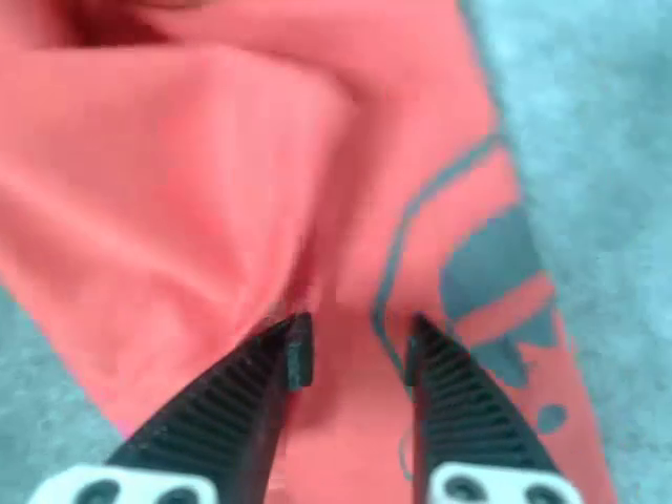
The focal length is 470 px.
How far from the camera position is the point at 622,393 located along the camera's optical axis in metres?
0.15

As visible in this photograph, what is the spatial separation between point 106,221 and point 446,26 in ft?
0.31

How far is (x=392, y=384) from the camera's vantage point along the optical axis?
13.8 centimetres

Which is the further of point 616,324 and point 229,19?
point 616,324

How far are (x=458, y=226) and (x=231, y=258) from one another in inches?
2.40

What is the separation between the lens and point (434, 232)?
4.91 inches

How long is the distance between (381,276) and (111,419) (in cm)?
8.8

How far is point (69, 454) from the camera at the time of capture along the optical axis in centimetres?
15.1

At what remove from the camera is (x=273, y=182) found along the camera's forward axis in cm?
11.5

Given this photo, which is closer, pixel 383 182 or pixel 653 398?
pixel 383 182

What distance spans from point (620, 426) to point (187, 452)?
0.14 metres

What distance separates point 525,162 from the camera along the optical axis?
122mm

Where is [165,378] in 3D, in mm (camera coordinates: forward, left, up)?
(130, 50, -35)

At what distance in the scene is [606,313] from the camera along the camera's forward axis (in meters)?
0.14

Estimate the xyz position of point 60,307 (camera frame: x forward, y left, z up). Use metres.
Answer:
(0.125, 0.075, -0.014)

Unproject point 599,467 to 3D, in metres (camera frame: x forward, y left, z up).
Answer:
(0.155, -0.083, -0.070)

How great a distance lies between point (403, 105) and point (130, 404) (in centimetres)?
11.0

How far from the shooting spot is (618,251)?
0.434 ft

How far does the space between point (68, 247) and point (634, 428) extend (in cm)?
17.7

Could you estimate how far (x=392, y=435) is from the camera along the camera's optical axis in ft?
0.47

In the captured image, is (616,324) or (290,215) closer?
(290,215)
